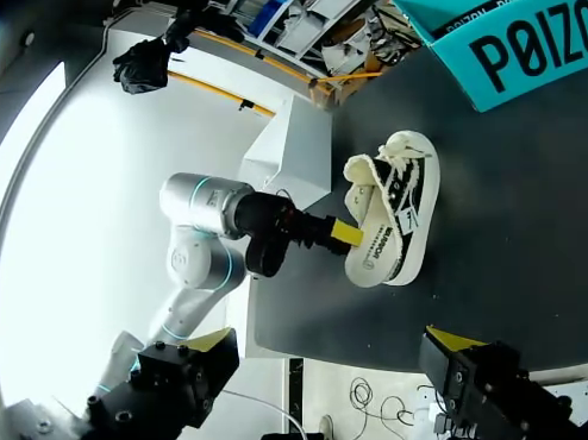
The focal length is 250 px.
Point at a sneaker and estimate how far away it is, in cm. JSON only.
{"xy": [392, 196], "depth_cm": 31.9}
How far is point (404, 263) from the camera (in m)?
0.338
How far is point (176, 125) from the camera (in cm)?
148.4
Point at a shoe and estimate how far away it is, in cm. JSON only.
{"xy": [325, 425], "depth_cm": 138.6}
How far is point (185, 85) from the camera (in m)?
1.531
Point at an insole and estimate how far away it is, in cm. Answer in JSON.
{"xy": [370, 262], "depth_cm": 33.6}
